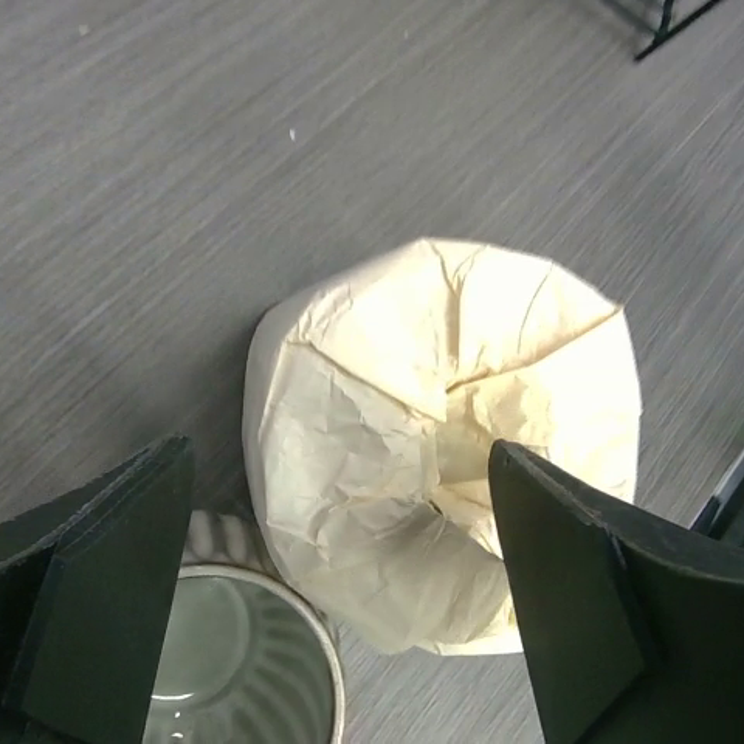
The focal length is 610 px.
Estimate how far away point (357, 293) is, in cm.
14.9
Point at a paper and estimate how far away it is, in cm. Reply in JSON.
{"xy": [440, 349], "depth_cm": 15.3}
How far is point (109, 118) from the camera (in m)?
0.240
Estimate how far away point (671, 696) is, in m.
0.068
